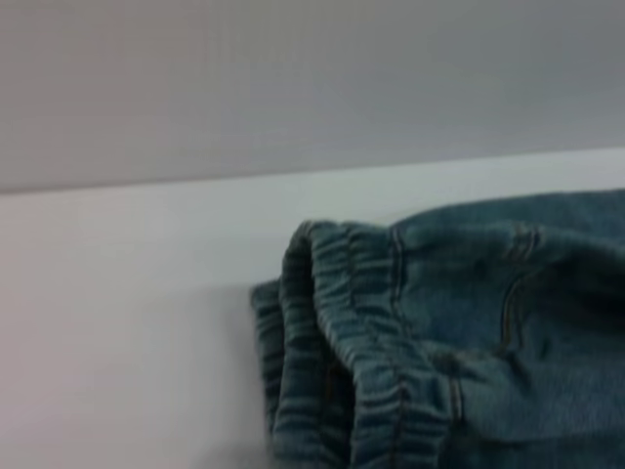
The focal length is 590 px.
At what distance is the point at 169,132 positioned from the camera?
36.4 centimetres

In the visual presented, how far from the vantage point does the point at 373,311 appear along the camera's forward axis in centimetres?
28.8

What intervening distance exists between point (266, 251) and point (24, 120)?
0.514 ft

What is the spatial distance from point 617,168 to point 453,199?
0.14m

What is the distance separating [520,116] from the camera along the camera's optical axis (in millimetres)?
414

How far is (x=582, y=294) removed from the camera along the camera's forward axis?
0.32m

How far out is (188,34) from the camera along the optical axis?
0.32 m

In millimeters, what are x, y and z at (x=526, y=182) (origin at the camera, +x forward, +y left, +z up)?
(428, -158, 39)

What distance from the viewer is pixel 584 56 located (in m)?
0.38

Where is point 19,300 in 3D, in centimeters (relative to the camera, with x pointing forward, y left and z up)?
(33.4, 15.9, -3.5)

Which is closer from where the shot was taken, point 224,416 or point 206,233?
point 224,416

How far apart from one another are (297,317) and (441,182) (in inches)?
7.15

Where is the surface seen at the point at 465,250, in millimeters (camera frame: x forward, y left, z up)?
(299, -80, -7)

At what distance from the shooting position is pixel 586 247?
0.30 m

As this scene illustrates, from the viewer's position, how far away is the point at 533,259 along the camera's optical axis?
30.6cm

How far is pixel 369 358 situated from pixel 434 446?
0.142 feet

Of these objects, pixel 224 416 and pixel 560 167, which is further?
pixel 560 167

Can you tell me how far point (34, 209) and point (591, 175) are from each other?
386 millimetres

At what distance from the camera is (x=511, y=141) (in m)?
0.43

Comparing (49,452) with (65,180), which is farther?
(65,180)

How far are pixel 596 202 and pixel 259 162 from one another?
0.23 meters
